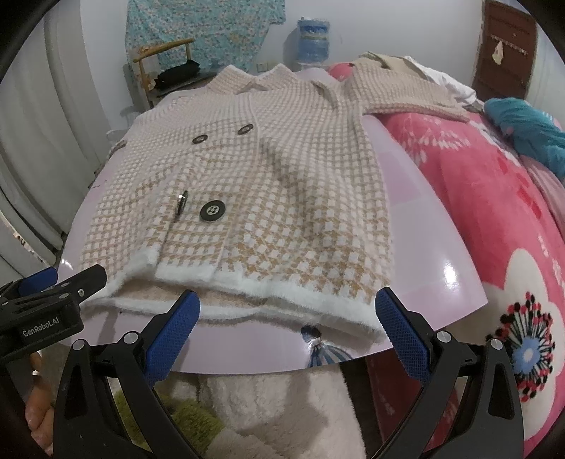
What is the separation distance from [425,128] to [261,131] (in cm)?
29.3

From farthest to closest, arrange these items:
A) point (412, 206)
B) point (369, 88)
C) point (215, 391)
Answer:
point (369, 88) → point (412, 206) → point (215, 391)

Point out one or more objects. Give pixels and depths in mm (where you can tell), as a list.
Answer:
- large button (212,211): 188 mm
- pink floral blanket (494,219)

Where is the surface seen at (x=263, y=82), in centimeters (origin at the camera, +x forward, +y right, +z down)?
(41.4, -5.7, -34.4)

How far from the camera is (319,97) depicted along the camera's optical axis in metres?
0.358

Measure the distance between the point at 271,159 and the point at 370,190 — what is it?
0.114 m

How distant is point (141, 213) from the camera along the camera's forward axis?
7.72 inches

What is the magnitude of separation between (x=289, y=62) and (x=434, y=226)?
1.913 m

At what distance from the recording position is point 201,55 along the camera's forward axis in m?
1.218

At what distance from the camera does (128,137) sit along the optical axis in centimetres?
29.4

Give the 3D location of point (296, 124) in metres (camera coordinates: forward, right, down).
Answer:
(0.284, 0.012, -0.154)

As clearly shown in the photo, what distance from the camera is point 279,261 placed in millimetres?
169

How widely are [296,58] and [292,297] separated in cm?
197.5

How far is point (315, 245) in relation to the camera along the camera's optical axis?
171mm

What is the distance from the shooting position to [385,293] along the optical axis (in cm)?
9.4

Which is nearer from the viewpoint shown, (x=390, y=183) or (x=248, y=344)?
(x=248, y=344)

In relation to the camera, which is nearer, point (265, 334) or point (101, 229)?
point (265, 334)

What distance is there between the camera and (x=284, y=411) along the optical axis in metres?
0.115
